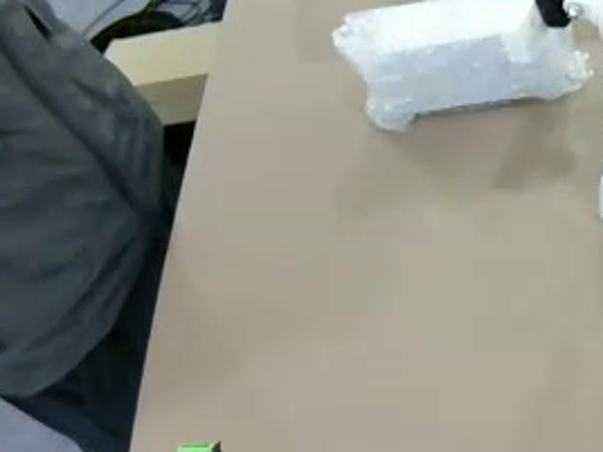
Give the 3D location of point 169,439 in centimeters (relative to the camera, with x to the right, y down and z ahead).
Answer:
(-9.5, 14.8, 55.8)

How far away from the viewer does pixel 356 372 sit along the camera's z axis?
0.545 meters

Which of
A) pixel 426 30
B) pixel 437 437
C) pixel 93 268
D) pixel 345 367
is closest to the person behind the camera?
pixel 437 437

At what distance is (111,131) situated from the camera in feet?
2.284

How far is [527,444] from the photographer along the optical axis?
0.484m

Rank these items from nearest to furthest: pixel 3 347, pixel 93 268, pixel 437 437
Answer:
pixel 437 437 → pixel 3 347 → pixel 93 268

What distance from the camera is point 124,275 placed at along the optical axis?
73.0 cm

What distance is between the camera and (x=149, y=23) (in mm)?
2196

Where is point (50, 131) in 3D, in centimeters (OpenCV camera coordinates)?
(-20.2, -7.4, 63.4)

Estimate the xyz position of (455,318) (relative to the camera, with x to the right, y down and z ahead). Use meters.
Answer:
(0.103, 0.063, 0.544)

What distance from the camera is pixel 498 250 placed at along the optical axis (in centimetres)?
56.2

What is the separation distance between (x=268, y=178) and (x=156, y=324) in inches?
5.73

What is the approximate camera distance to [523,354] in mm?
515

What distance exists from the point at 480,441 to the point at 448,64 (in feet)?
0.896

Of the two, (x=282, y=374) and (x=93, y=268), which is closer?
(x=282, y=374)

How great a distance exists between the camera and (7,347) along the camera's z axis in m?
0.635

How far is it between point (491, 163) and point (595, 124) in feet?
0.283

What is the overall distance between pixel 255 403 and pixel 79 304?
215 mm

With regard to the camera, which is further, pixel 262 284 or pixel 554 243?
pixel 262 284

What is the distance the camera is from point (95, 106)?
26.79 inches

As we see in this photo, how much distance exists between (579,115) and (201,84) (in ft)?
4.041

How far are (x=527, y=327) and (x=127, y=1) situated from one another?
2129 millimetres

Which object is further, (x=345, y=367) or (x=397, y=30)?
(x=397, y=30)
